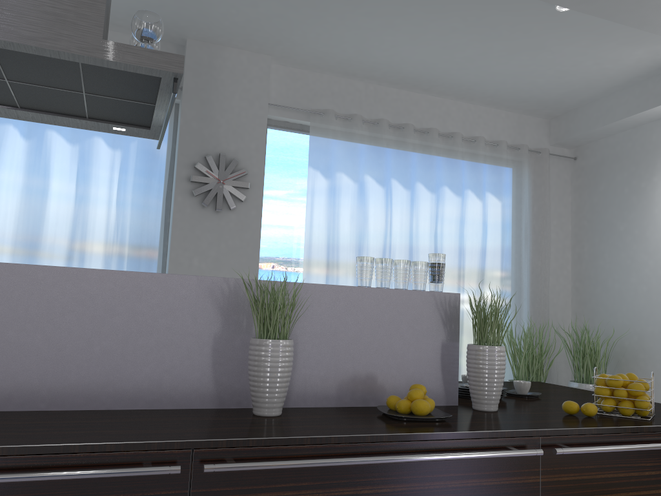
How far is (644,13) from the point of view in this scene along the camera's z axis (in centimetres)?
367

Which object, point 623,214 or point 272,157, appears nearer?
point 272,157

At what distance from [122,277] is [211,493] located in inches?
30.4

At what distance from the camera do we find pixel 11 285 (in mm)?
1764

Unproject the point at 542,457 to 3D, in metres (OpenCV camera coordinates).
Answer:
(0.68, 0.67, 1.84)

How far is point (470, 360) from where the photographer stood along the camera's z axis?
2195mm

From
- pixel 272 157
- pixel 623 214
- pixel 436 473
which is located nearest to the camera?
pixel 436 473

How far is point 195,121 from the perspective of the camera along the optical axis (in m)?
4.90

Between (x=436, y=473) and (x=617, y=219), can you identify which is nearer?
(x=436, y=473)

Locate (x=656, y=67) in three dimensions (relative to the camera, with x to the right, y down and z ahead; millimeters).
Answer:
(2892, -1599, 5074)

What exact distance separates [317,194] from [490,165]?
201 cm

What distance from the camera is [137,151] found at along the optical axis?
482 centimetres

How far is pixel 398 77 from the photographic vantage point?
5.53 meters

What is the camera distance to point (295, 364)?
206cm

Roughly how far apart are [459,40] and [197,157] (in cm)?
240

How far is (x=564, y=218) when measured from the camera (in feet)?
21.1

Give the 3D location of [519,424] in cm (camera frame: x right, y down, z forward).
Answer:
(63, 59, 191)

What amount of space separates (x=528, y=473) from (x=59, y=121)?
2.47m

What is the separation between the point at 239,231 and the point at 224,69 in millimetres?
1438

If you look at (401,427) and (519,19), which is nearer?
(401,427)

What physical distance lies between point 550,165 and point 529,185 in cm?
43

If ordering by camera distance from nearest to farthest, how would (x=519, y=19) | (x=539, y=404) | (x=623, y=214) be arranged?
(x=539, y=404), (x=519, y=19), (x=623, y=214)

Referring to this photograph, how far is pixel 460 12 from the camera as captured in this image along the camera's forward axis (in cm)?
432
